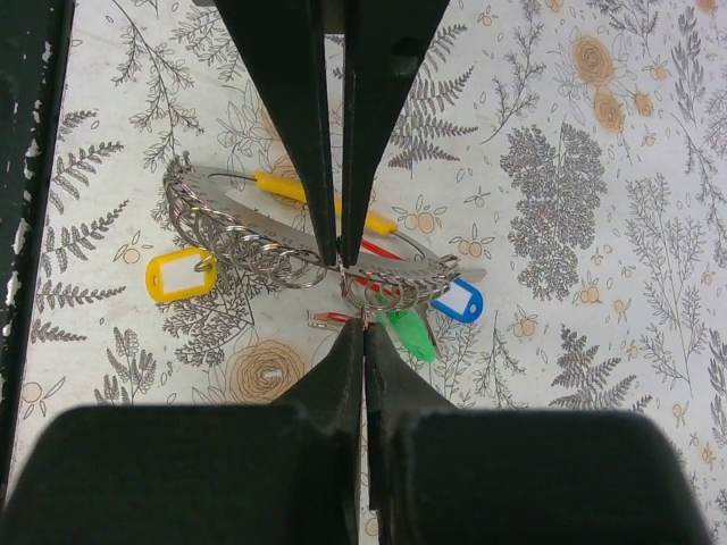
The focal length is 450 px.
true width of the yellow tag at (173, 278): 2.3 cm
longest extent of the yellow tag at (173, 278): 3.3 cm
